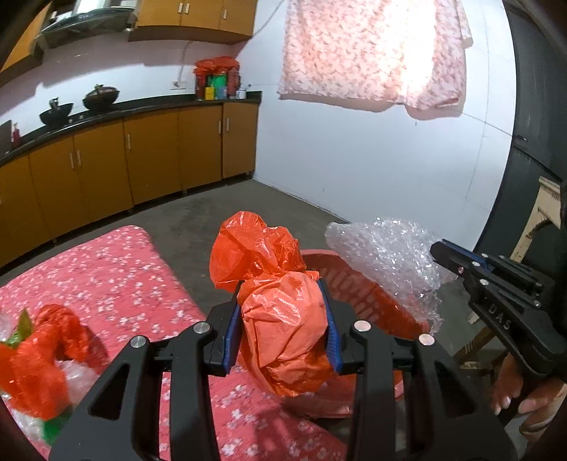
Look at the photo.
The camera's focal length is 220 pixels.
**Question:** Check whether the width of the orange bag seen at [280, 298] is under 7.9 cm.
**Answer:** yes

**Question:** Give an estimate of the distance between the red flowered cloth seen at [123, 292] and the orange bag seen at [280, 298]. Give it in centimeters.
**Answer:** 27.8 cm

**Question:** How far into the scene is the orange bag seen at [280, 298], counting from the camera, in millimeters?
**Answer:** 90 mm

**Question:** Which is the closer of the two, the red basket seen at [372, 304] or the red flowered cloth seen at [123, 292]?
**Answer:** the red flowered cloth

